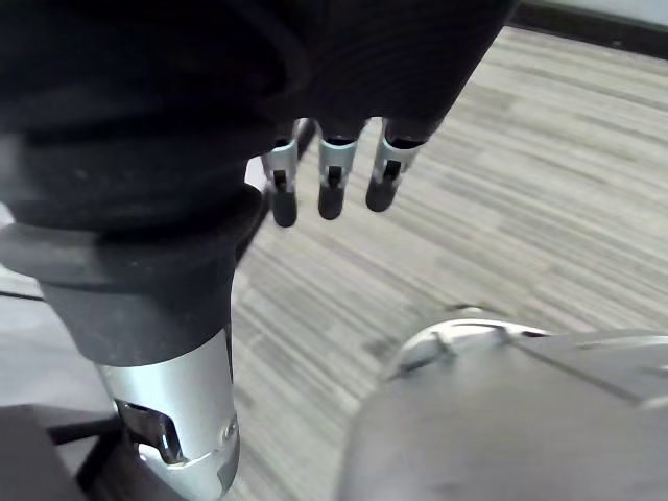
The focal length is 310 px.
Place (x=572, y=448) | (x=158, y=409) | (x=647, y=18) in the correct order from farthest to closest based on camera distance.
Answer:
(x=647, y=18) → (x=572, y=448) → (x=158, y=409)

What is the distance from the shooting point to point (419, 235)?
62.0cm

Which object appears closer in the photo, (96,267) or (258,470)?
(96,267)

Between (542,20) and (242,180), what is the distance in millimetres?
752

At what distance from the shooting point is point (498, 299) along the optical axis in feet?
1.781

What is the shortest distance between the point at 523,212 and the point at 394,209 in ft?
0.753

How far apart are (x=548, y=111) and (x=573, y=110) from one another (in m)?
0.039

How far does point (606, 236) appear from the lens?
1.659ft

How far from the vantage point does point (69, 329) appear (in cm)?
6.4

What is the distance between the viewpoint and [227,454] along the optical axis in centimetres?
9.7

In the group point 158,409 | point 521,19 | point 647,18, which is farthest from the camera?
point 521,19

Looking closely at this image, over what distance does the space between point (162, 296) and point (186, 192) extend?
0.021 m

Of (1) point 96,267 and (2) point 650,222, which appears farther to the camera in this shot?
(2) point 650,222

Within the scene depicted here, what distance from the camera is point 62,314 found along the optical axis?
61 mm

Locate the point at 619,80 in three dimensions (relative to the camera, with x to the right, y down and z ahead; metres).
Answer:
(0.511, -0.317, 0.539)

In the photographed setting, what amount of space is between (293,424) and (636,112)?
0.841 metres

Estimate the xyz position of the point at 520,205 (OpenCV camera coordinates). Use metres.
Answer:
(0.345, -0.102, 0.561)

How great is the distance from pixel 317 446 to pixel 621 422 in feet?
1.807

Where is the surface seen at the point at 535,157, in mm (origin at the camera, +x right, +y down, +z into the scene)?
(377, -190, 568)

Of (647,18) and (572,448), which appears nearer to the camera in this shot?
(572,448)

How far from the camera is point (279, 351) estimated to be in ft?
2.278

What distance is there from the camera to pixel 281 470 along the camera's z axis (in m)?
0.638

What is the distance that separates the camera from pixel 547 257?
529 mm
